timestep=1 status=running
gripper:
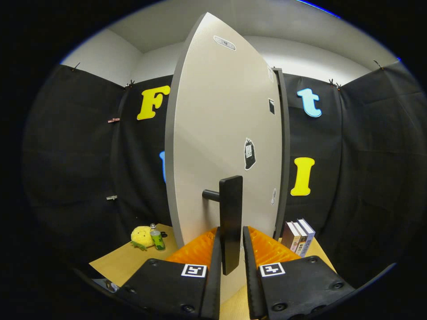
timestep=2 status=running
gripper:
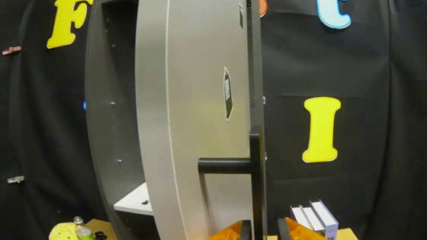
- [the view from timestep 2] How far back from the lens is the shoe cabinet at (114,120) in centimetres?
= 56.2
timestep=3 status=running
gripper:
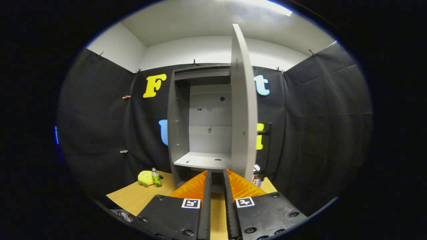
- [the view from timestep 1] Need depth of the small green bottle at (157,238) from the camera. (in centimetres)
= 57.8
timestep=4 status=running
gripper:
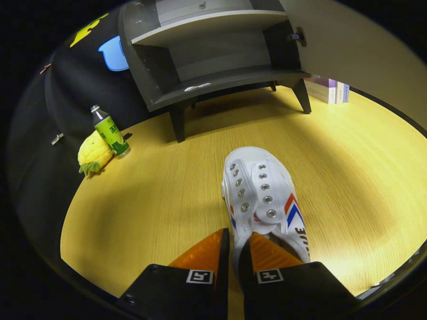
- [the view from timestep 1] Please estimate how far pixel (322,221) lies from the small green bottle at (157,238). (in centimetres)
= 110.7
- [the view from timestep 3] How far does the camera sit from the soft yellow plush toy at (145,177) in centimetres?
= 58.0
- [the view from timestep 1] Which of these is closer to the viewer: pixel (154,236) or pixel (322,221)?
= pixel (154,236)
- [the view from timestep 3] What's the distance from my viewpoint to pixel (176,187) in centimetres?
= 52.5
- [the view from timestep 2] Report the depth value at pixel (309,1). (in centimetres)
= 83.9
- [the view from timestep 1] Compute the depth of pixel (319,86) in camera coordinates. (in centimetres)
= 73.7
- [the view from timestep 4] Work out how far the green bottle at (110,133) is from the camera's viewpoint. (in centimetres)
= 36.6
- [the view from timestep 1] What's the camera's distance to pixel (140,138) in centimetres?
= 88.6
